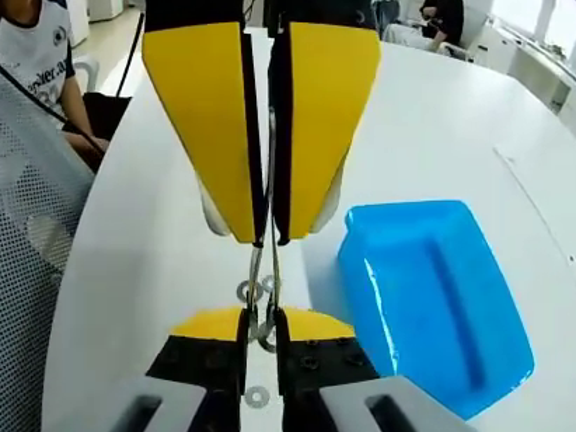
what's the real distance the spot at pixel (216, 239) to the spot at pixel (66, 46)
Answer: 29.9 in.
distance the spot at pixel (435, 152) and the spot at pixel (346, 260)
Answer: 9.7 in.
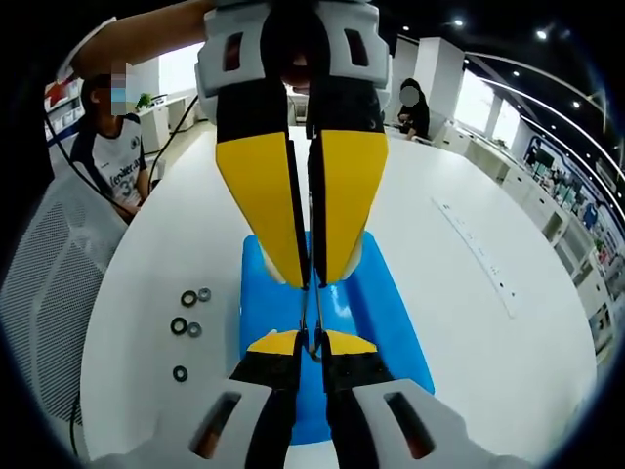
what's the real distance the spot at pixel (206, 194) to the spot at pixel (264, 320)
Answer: 9.5 in.
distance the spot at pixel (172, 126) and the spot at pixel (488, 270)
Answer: 178.1 in.
